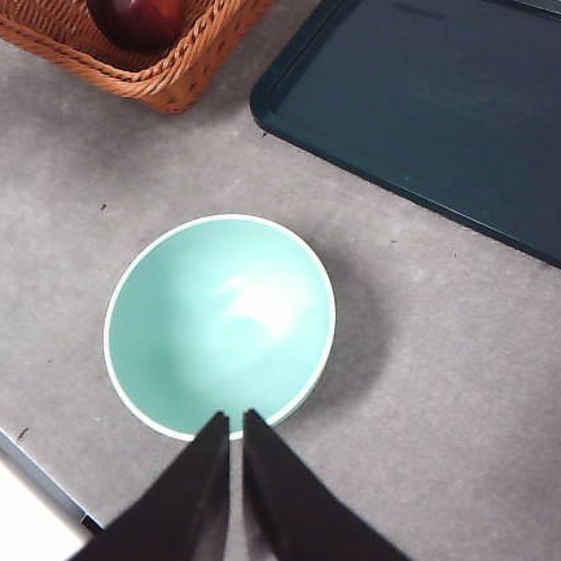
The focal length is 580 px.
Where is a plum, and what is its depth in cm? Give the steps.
Location: (135, 9)
Edges: (92, 16), (183, 16)
Size in pixels = 183 - 92 = 91 px
Physical size: about 6.3 cm
Depth = focal length * physical size / size in pixels = 580 * 6.3 / 91 = 40.2 cm
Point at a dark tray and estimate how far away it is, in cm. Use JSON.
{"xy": [469, 110], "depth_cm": 35.9}
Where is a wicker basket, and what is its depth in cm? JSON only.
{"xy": [185, 61], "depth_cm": 36.0}
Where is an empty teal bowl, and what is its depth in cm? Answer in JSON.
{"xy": [220, 320], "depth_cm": 35.0}
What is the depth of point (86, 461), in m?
0.338
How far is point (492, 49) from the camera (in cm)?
37.2
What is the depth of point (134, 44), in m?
0.423
